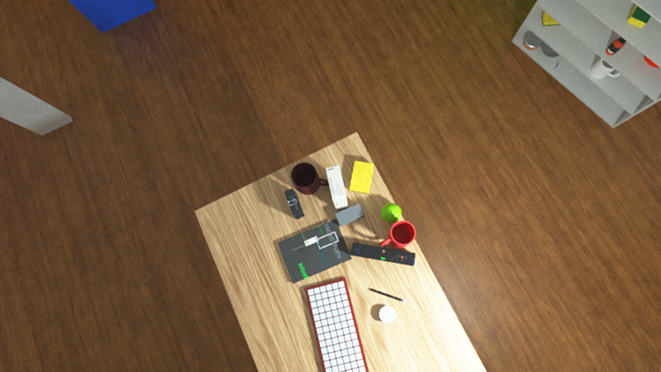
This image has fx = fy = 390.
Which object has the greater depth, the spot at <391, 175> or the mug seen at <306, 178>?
spot at <391, 175>
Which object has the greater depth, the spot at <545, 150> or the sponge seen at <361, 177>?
spot at <545, 150>
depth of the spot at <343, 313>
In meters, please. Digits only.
1.18
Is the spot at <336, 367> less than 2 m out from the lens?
Yes.
